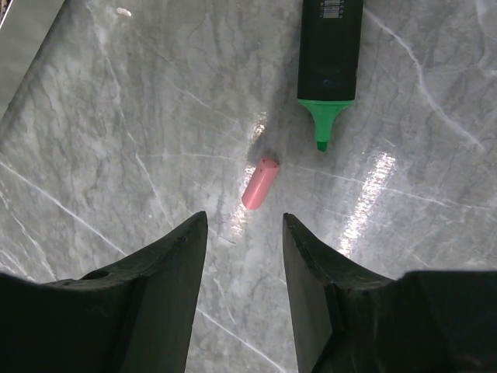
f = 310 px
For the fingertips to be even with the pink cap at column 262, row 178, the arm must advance 35 mm.
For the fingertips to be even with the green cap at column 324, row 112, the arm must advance 40 mm.
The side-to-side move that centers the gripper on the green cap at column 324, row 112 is 39 mm to the right.
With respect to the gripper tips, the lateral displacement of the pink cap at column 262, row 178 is 10 mm to the right.
